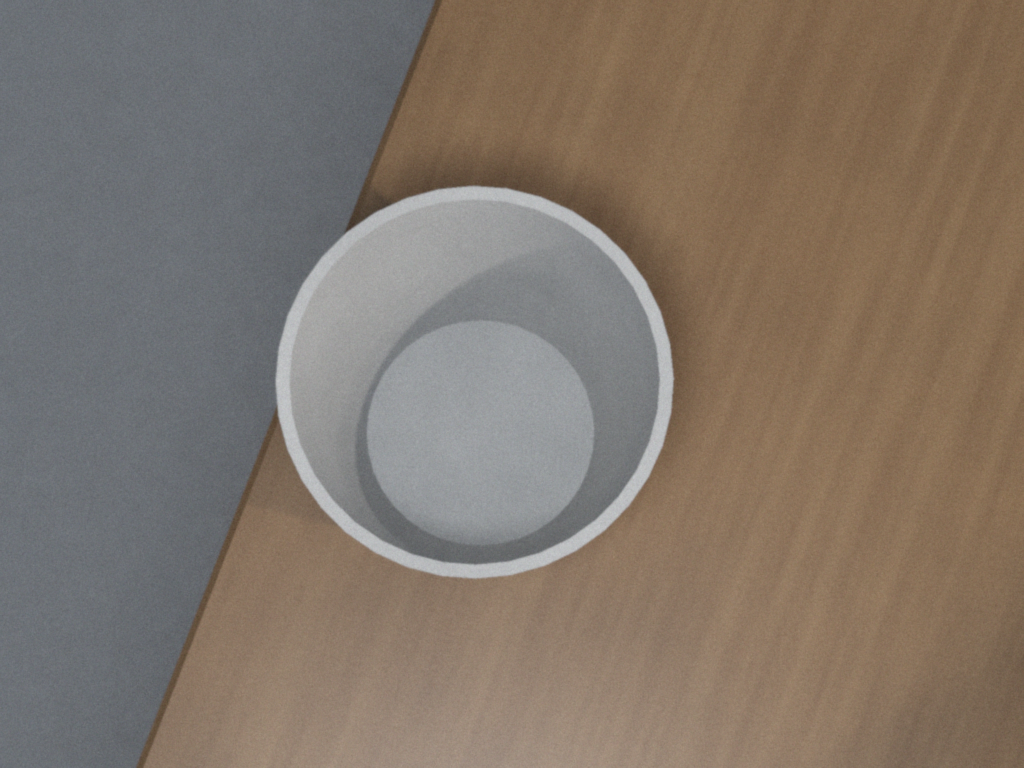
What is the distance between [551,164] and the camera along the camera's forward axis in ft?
2.68

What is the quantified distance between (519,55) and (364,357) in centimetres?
9.4

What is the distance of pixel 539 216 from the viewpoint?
735 millimetres

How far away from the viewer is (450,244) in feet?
2.48

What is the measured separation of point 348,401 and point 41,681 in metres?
0.89

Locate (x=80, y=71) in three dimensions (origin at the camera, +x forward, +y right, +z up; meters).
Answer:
(1.691, -0.225, 0.163)

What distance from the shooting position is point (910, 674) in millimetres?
795

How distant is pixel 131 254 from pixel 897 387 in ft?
3.01

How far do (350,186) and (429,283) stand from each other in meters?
0.91

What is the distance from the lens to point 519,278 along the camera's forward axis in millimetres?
775

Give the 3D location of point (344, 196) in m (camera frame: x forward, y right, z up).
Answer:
(1.679, -0.087, 0.097)

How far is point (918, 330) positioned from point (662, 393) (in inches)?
4.32

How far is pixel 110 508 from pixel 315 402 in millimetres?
920

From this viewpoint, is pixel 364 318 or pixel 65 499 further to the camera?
pixel 65 499

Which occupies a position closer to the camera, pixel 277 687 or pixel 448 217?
pixel 448 217

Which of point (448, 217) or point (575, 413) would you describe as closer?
point (448, 217)

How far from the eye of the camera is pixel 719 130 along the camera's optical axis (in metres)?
0.82

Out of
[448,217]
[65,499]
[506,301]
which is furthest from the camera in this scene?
[65,499]

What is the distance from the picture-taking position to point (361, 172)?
5.515 ft

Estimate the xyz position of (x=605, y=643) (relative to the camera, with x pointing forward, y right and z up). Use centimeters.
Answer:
(79.7, 2.3, -6.4)

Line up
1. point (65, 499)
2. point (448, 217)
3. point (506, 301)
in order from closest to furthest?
point (448, 217) < point (506, 301) < point (65, 499)

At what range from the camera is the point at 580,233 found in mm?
731

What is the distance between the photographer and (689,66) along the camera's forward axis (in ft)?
2.69
